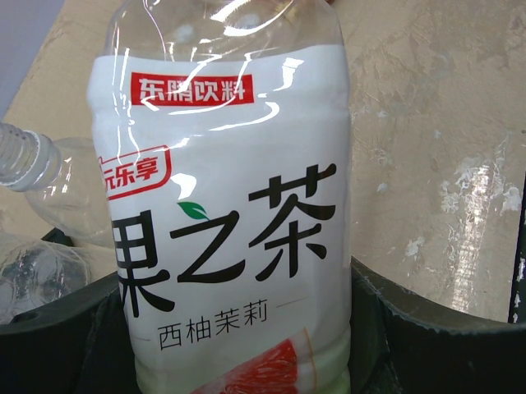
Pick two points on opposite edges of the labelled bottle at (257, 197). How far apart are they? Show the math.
Physical size ≈ 5.8 cm
Edge pixels: (108, 197), (348, 197)
Apparent size = 348 − 108 = 240 px
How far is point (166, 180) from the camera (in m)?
0.071
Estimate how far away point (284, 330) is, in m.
0.083
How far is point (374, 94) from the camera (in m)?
0.322
